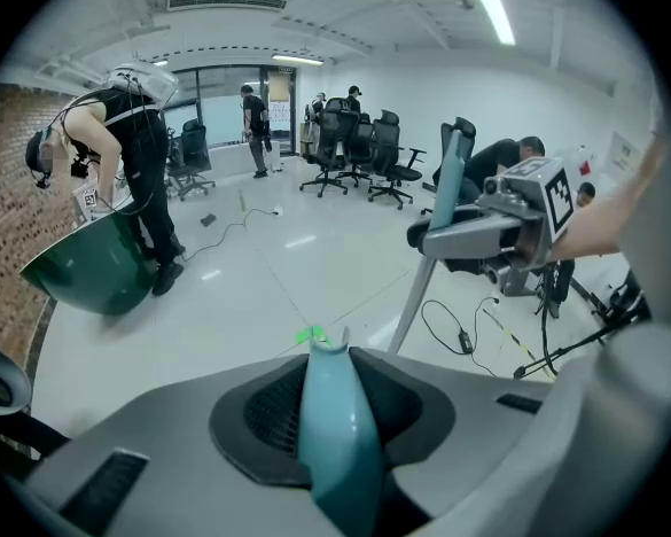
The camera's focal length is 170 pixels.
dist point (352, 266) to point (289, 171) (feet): 9.4
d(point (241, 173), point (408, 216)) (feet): 10.4
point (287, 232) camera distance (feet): 4.7
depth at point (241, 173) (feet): 9.6
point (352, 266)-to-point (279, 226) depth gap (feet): 1.0
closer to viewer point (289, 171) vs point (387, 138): point (387, 138)
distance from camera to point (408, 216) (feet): 6.3
